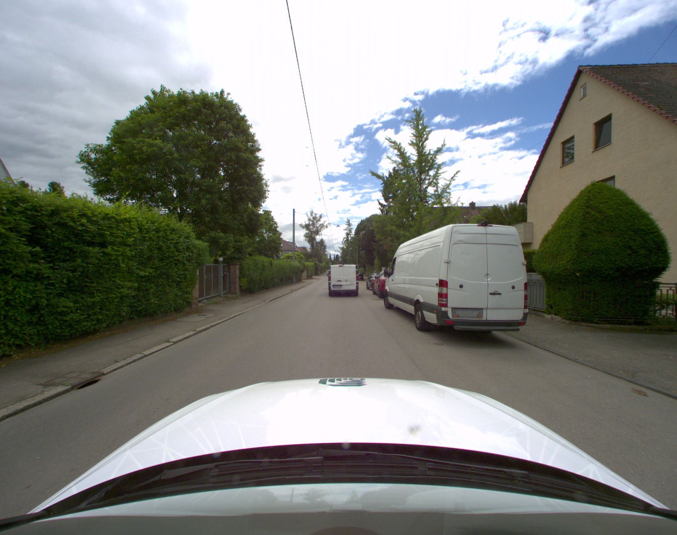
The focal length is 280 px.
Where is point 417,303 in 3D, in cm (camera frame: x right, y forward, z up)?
(214, 776, -97)

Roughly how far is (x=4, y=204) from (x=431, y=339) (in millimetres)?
8126

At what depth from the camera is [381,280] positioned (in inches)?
636

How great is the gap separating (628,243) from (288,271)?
26.2m

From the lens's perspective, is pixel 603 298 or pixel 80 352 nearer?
pixel 80 352

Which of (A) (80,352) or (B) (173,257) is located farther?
(B) (173,257)

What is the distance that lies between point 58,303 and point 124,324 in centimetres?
222

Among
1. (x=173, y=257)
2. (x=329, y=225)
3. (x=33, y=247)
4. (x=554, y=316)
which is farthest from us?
(x=329, y=225)

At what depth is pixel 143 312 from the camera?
818cm

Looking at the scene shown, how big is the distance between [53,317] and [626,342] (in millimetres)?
11402

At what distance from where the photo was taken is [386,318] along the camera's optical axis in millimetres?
9023

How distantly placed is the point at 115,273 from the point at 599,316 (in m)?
12.4

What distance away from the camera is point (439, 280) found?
20.4 ft

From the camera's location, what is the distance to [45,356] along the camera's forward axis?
512 centimetres

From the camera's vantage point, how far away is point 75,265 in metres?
5.88

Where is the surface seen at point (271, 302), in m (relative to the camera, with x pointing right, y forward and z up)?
(-3.58, 15.11, -1.83)

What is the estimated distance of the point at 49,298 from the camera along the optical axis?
5410 millimetres

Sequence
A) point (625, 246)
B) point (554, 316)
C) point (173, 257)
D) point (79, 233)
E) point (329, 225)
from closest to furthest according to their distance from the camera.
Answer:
point (79, 233), point (625, 246), point (554, 316), point (173, 257), point (329, 225)

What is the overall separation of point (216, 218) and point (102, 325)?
957 cm

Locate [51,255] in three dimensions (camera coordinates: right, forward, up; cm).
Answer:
(-563, 556, 24)

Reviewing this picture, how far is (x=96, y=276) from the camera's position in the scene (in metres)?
6.33

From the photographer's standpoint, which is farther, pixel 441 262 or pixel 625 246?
pixel 625 246

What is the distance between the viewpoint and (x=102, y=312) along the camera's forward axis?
664 cm
